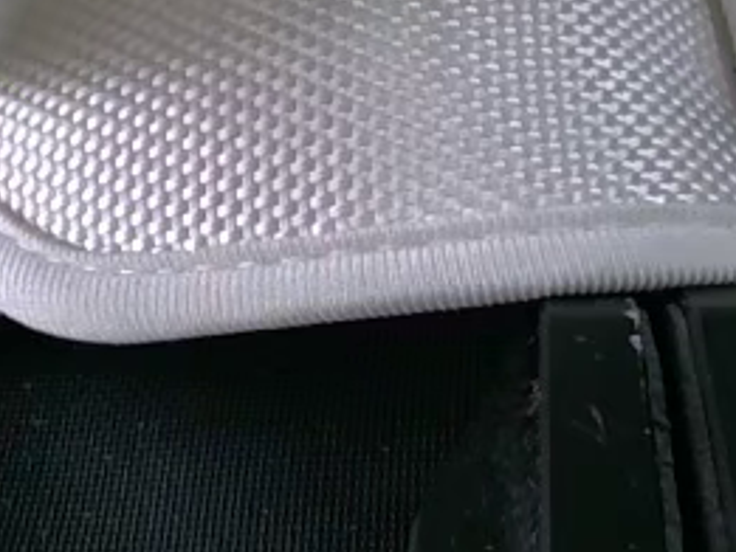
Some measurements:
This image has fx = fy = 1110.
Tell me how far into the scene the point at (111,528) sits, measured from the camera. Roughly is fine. 10 cm.
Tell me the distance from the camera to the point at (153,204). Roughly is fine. 9 cm.
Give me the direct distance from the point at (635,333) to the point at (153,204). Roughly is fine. 4 cm.
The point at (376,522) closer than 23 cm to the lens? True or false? True.
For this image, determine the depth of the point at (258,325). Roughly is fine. 8 cm.
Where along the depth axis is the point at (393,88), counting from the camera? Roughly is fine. 9 cm.
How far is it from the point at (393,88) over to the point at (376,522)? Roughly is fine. 4 cm.
